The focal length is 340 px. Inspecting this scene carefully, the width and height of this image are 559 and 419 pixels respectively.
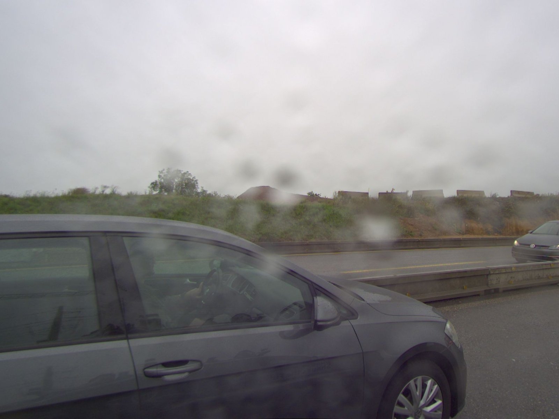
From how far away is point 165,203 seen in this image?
20.1m

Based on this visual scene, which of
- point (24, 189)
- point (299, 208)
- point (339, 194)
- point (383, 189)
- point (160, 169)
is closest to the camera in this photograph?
point (24, 189)

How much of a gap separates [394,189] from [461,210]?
6692mm

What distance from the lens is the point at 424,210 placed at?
2902 cm

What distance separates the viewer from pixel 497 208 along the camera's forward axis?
3379cm

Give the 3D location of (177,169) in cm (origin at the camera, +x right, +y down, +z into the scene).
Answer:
(-1932, -732, 6693)

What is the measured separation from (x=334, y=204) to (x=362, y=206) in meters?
2.50

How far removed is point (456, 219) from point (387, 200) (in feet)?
27.2

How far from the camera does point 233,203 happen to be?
869 inches

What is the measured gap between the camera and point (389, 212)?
26318 millimetres

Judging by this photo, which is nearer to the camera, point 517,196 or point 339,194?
point 339,194

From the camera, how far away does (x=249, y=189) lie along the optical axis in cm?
3907

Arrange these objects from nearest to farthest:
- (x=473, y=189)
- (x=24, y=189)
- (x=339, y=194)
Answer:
(x=24, y=189) < (x=339, y=194) < (x=473, y=189)

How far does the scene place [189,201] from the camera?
68.4ft

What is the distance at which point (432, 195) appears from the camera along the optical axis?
33807 millimetres

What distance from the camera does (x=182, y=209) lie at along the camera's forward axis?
19.9 metres

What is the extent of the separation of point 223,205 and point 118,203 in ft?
19.0

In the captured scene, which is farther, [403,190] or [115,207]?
[403,190]

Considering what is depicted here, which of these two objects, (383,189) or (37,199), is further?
(383,189)

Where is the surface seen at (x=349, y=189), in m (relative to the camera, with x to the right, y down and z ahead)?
(6.89, -1.88, 33.17)

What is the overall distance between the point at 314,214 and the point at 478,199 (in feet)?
70.0

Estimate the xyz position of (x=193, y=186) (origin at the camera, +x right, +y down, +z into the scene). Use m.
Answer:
(-16.30, -4.20, 67.06)

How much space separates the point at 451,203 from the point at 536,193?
11.4 meters
